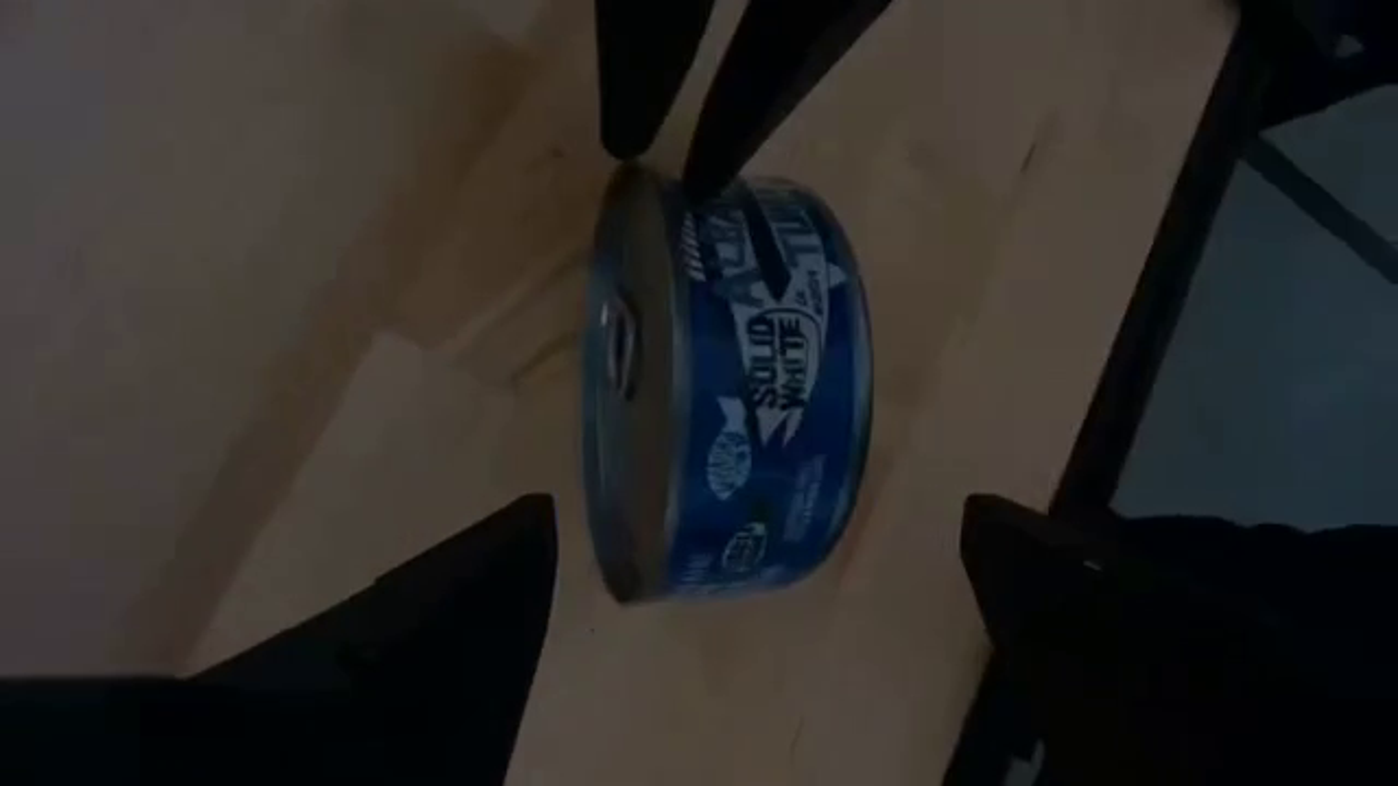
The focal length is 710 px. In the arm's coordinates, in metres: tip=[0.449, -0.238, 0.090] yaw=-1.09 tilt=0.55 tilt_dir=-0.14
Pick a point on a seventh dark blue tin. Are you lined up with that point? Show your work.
Seventh dark blue tin: at (732, 391)
Going straight down, the gripper lands at: (769, 522)
Error right in the image ≈ -0.009 m
Error up in the image ≈ 0.019 m
Image right, in the arm's axes = (cos(yaw), sin(yaw)) = (cos(-1.09), sin(-1.09)) = (0.462, -0.887)
Image up, in the arm's axes = (-sin(yaw), cos(yaw)) = (0.887, 0.462)
Move = error right × image right + error up × image up = -0.009 × (0.462, -0.887) + 0.019 × (0.887, 0.462) = (0.013, 0.017) m
New position = tip + move = (0.449, -0.238) + (0.013, 0.017) = (0.462, -0.221) m
Distance to move = √(0.013² + 0.017²) = 0.021 m
Lined up (within 0.02 m)? 0.021 ≥ 0.02, so no
